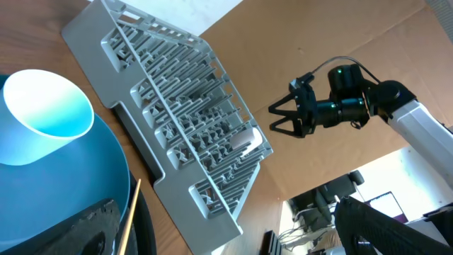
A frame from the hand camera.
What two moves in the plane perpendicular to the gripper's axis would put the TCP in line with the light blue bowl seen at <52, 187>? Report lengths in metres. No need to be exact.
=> 0.20 metres to the left, 0.10 metres down
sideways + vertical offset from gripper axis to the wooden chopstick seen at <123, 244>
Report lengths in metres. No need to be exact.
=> 0.13 metres to the left, 0.18 metres down
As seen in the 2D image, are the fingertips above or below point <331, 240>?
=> above
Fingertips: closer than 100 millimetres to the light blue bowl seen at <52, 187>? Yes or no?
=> no
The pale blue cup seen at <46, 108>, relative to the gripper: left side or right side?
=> left
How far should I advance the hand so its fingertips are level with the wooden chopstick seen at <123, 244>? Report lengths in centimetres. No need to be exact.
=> ~12 centimetres
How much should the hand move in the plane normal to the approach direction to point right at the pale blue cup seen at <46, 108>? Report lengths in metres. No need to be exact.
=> 0.20 metres to the left, 0.02 metres down
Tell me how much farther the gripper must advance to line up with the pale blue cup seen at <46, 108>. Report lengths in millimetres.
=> ~166 millimetres
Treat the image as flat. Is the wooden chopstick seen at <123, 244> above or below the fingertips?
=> below
